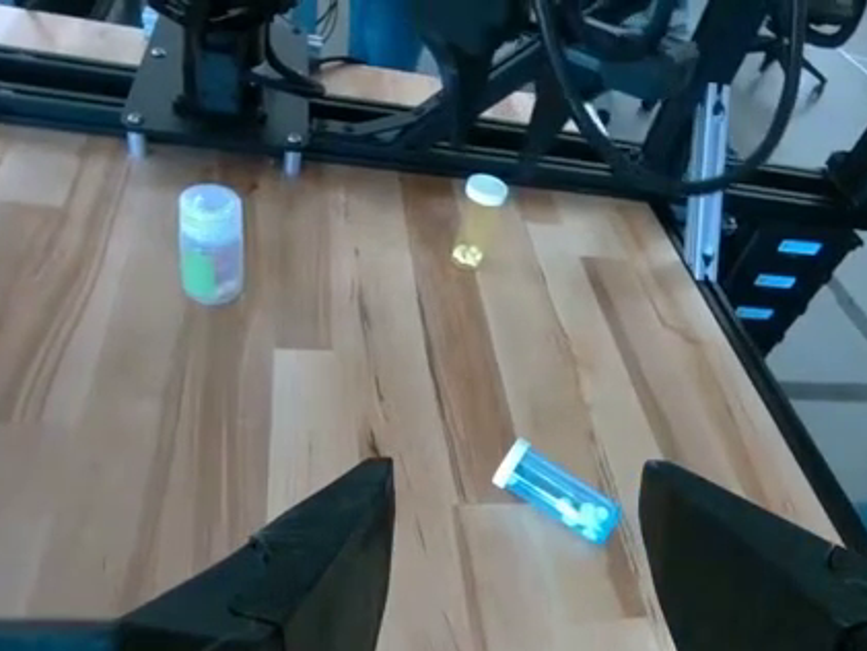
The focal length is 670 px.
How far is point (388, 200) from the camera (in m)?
0.493
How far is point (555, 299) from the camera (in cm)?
45.9
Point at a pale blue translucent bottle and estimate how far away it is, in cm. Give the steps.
Location: (211, 244)
Opposite edges: (209, 184), (213, 303)
Apparent size = √((213 − 209)² + (303 − 184)²) = 119 px
Physical size ≈ 6.6 cm
Distance from the camera = focal length × physical size / apparent size = 670 × 6.6 / 119 = 37.2 cm
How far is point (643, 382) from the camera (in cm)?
42.4
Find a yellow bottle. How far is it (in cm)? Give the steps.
Location: (487, 188)
Opposite edges: (470, 268), (489, 176)
Apparent size = √((489 − 470)² + (268 − 176)²) = 94 px
Physical size ≈ 6.5 cm
Distance from the camera = focal length × physical size / apparent size = 670 × 6.5 / 94 = 46.3 cm
